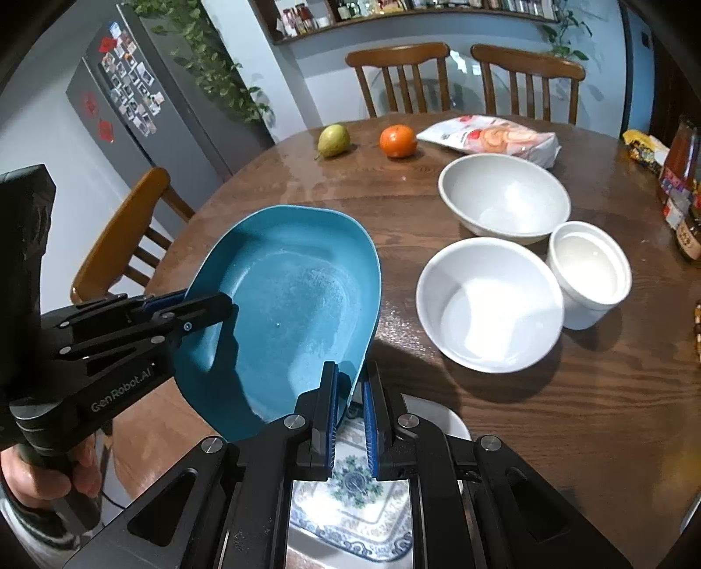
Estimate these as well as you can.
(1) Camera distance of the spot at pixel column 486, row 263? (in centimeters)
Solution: About 21.2 centimeters.
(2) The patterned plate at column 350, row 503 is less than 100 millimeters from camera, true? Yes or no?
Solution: No.
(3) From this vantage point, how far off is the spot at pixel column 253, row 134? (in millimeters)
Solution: About 1179 millimeters.
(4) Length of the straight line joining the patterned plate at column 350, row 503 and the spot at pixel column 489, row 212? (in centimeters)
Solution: About 31.8 centimeters.
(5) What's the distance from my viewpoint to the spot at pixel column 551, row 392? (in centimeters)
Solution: About 16.4 centimeters.
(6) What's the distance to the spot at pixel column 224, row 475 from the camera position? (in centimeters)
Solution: About 5.9 centimeters.
